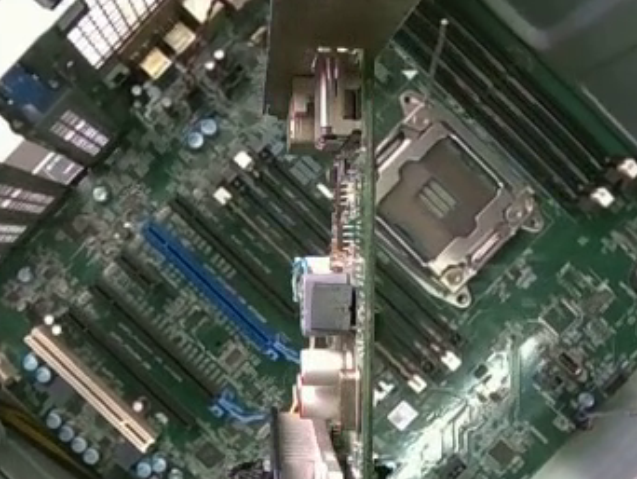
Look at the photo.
Pixel (161,211) — depth (inches)? Format: JSON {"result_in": 15.1}
What is the distance between the camera and pixel (490,271) (inches)? Format: JSON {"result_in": 15.7}
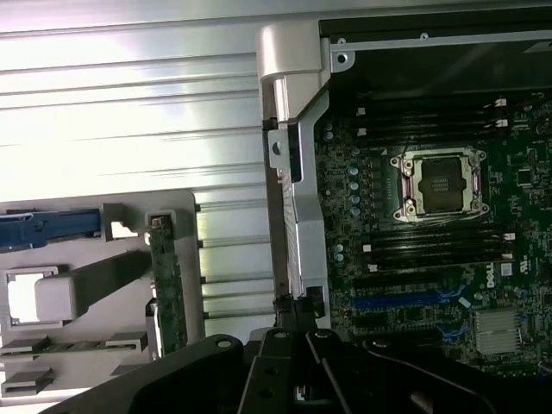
Pixel (85,398) — depth (inches)? Format: JSON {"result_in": 2.9}
What is the distance between the camera and pixel (463,334) (inches)? Format: JSON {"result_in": 14.2}
